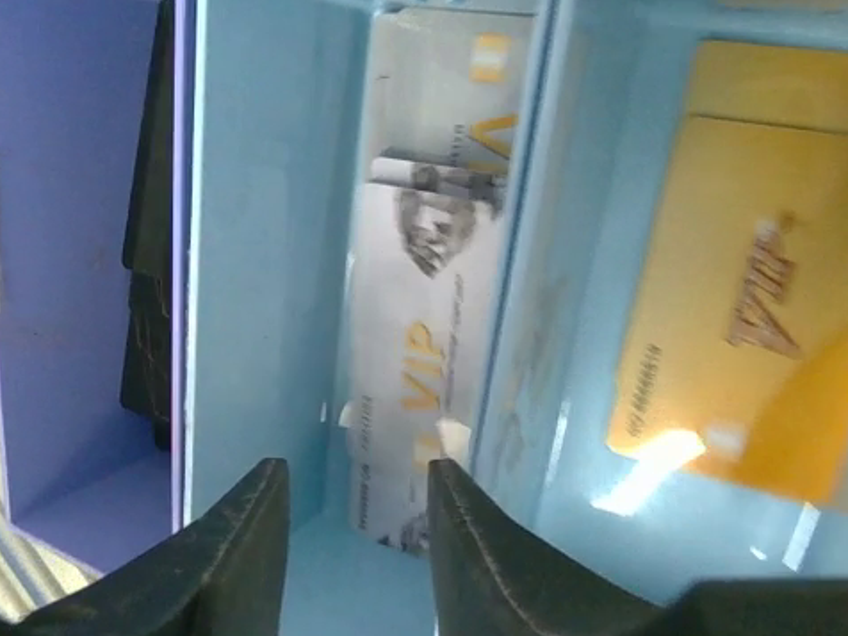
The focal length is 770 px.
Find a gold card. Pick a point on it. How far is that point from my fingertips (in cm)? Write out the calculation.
Where the fingertips would meet: at (361, 464), depth ≈ 14.9 cm
Gold card: at (795, 209), depth ≈ 17.2 cm
Forward = object depth - fingertip depth = 17.2 - 14.9 = 2.3 cm
Right of the fingertips ≈ 9.8 cm
Down from the fingertips ≈ -5.5 cm
Distance = √(forward² + right² + down²) = √(2.3² + 9.8² + (-5.5)²) = 11.5 cm
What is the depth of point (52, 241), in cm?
22.8
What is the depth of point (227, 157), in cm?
17.4
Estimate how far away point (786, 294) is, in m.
0.178
